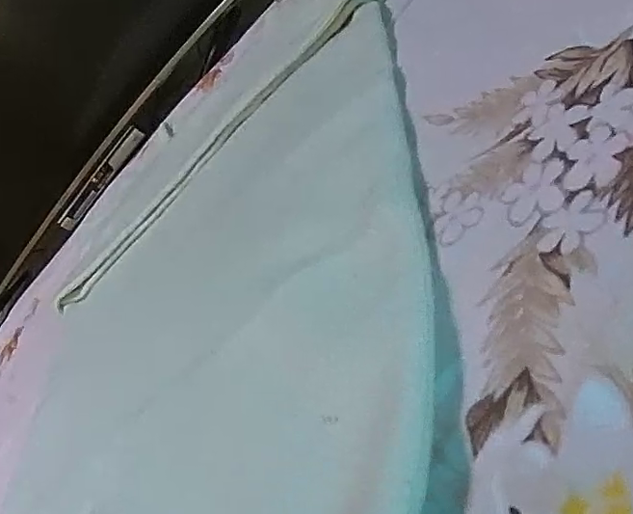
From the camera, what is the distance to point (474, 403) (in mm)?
179

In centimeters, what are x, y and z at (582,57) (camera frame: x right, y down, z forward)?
(9.3, -7.5, 23.8)

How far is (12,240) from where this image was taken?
58.04 inches

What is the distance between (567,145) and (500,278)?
5.1cm

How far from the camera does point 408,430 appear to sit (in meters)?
0.18

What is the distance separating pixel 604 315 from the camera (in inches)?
6.39

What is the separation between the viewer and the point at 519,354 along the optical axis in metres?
0.18

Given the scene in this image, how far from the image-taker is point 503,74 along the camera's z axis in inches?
10.83

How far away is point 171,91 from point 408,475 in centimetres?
123.9

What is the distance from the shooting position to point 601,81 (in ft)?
0.73

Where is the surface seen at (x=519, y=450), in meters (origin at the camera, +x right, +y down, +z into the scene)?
(0.048, 0.044, 0.158)

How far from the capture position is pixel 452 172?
0.26 meters

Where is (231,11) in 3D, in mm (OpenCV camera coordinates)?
(-152, -442, 1221)

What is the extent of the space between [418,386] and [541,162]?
0.09 m

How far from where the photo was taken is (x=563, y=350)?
6.54 inches
